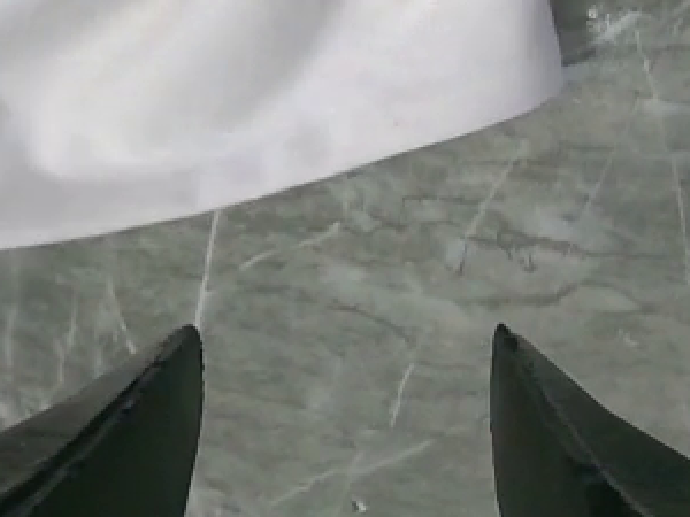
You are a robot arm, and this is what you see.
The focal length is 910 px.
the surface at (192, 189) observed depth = 0.254 m
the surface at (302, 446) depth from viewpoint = 0.329 m
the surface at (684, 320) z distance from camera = 0.225 m
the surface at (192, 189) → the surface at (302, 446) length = 0.119 m
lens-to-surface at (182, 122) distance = 0.239 m
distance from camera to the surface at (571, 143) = 0.214 m
